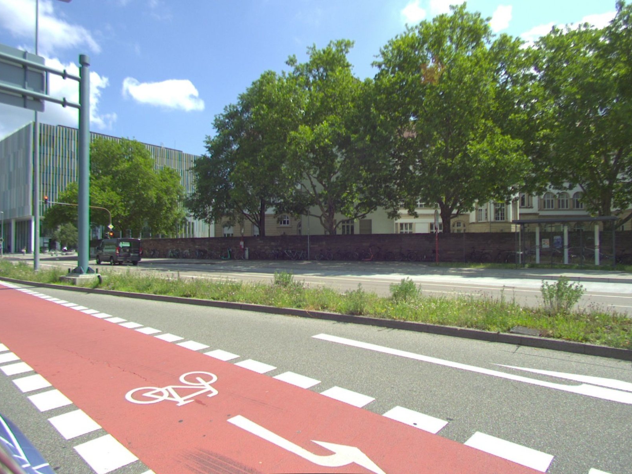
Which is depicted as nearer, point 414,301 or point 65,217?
point 414,301

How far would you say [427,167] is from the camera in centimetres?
2864

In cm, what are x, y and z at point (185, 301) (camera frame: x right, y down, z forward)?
(-301, 146, 913)

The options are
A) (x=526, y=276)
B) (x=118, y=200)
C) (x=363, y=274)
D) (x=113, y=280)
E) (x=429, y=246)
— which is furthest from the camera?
(x=118, y=200)

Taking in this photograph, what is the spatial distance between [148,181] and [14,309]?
44.2 m

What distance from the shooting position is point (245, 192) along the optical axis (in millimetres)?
31116

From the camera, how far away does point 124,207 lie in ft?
163

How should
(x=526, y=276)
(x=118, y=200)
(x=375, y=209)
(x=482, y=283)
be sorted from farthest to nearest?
(x=118, y=200)
(x=375, y=209)
(x=526, y=276)
(x=482, y=283)

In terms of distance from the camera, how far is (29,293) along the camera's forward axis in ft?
38.7

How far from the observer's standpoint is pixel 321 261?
3472 cm

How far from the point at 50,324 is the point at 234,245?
32876 mm

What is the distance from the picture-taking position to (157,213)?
5418cm

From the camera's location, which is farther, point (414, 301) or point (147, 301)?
point (147, 301)

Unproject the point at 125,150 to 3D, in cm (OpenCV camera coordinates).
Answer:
(-2558, -1130, 5321)

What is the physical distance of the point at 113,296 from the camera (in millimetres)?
10685

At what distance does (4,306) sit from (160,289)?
349cm

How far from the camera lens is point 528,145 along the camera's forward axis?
26.1 meters

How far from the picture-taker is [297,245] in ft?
118

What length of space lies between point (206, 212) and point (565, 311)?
121 feet

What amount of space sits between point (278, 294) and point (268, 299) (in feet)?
1.42

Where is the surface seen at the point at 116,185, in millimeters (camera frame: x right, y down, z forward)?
(-25014, -6335, 49797)

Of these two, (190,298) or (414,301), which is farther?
(190,298)

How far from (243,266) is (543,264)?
21150 mm
